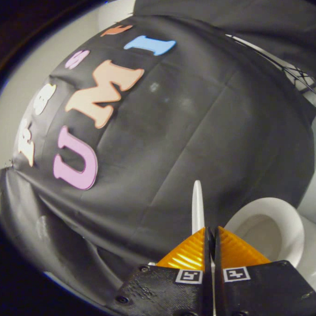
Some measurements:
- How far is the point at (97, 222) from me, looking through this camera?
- Somewhere near 66.6 centimetres.
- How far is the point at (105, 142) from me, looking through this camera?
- Somewhere near 63.2 centimetres.
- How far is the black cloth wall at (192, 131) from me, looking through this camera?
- Somewhere near 53.0 centimetres.
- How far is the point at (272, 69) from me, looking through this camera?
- Somewhere near 48.9 centimetres.
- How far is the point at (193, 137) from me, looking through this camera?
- Somewhere near 52.9 centimetres.
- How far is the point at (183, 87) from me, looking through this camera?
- Somewhere near 53.9 centimetres.
